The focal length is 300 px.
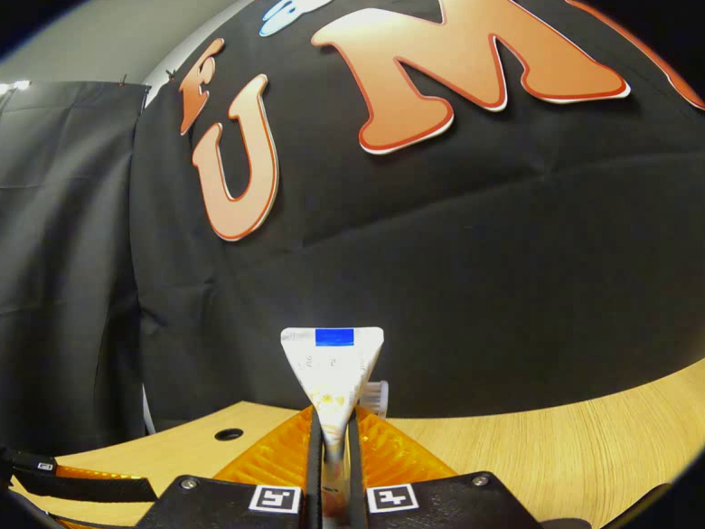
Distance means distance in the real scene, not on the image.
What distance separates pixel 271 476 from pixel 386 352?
0.289m

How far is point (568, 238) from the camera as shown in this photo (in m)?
0.217

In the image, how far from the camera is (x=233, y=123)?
1.508ft

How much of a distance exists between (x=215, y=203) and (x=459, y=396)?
55.2 centimetres

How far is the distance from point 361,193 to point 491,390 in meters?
0.299

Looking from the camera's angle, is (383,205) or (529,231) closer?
(529,231)

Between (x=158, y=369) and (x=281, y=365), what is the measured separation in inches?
15.03

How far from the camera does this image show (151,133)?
2.210ft

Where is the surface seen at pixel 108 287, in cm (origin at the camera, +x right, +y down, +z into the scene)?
(-61.7, 5.0, 54.4)

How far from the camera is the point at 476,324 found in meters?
0.280

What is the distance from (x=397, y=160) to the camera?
29.9 cm

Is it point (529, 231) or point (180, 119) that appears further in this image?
point (180, 119)

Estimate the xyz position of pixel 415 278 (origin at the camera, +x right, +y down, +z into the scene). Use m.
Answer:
(0.069, 0.017, 0.312)

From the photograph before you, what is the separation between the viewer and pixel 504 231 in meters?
0.252

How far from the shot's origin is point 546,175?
0.712ft

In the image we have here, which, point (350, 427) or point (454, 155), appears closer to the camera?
point (350, 427)

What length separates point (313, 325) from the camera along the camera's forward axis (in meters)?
0.403

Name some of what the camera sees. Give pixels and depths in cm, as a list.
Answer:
- tube [331, 370]: 13.8 cm
